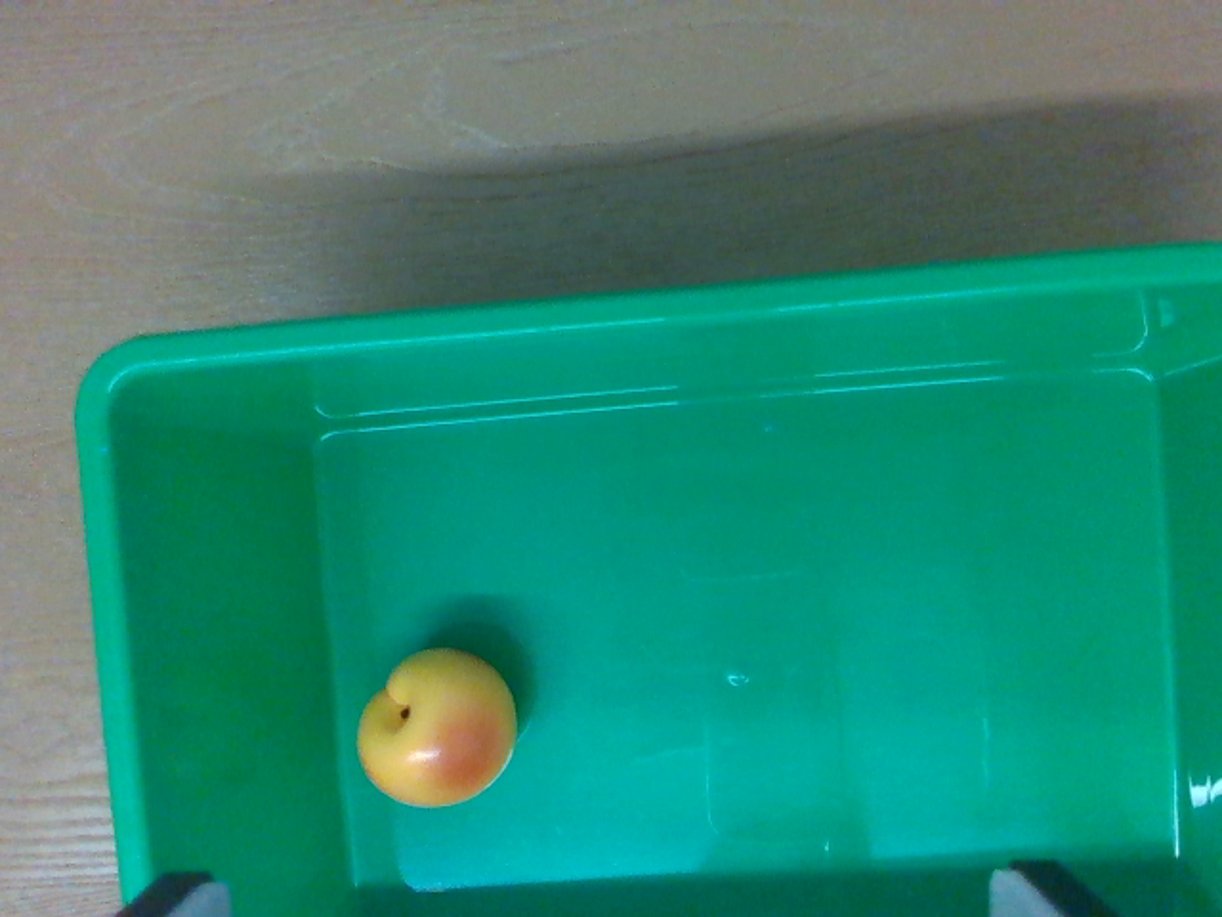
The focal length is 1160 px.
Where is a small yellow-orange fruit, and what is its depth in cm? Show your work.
Position in the image: (440, 726)
Edges: (389, 795), (490, 667)
Apparent span = sqrt((490 - 389)^2 + (795 - 667)^2) = 163 px
True span ≈ 6.0 cm
Distance from the camera = focal length * true span / apparent span = 1160 * 6.0 / 163 = 42.7 cm
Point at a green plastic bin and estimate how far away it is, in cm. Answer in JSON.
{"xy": [571, 325], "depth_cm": 35.4}
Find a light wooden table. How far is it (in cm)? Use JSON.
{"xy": [384, 115], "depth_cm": 48.3}
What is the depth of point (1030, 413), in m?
0.469
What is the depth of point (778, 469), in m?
0.477
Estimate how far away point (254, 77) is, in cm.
48.6
